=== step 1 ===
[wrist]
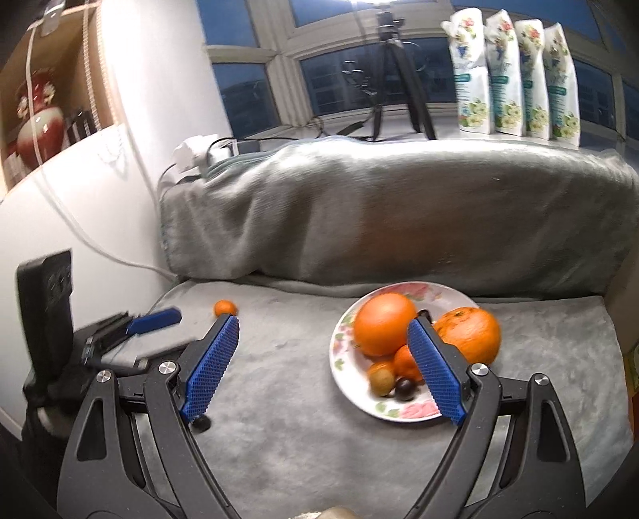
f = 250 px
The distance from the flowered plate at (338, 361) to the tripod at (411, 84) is 346 mm.
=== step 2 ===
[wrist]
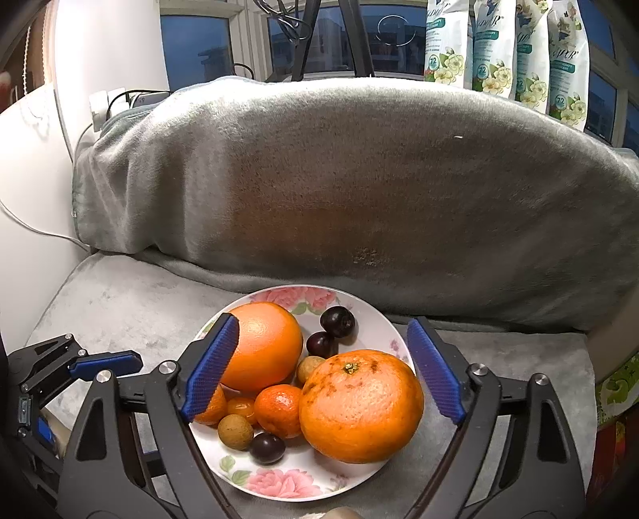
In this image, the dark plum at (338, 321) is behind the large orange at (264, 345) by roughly 34 mm.
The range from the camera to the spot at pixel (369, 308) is 194 mm.
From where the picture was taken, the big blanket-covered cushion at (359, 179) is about 147 mm away.
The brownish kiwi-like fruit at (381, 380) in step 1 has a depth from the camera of 200 mm.
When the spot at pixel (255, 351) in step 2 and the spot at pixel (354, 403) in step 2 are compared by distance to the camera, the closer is the spot at pixel (354, 403) in step 2.
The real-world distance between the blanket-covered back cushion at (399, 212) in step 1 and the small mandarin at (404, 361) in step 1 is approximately 156 mm.
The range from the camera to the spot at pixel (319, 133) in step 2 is 135 mm.
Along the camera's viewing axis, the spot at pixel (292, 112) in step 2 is 132 mm out.
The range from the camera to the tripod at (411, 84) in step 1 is 250 mm.
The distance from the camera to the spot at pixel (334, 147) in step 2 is 138 mm.
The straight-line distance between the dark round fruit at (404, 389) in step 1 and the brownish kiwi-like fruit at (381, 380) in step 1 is 24 mm.
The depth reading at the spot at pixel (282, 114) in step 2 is 134 mm.
